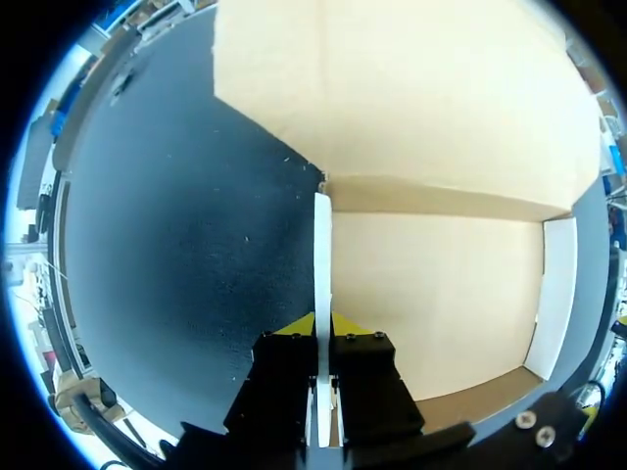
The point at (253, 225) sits 119 mm from the camera.
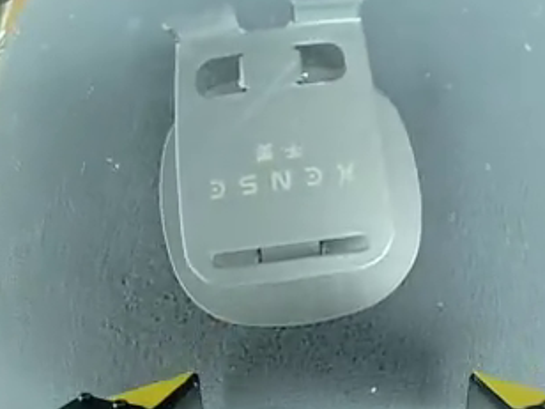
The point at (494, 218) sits 112 mm from the camera.
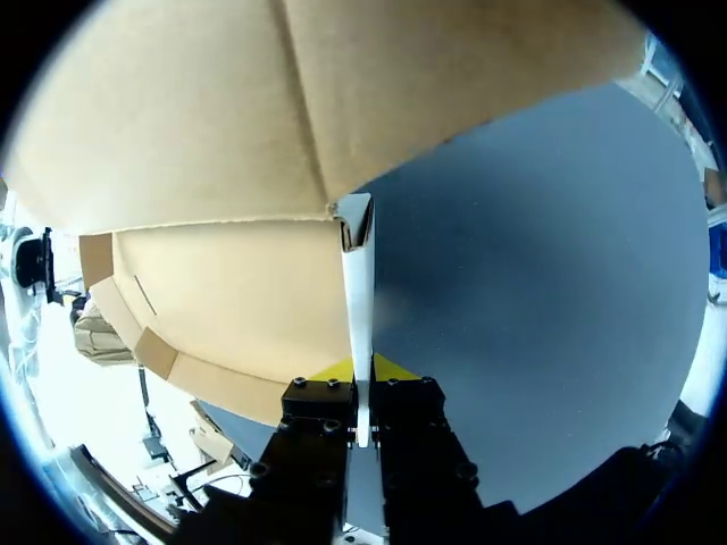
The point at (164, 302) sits 136 mm from the camera.
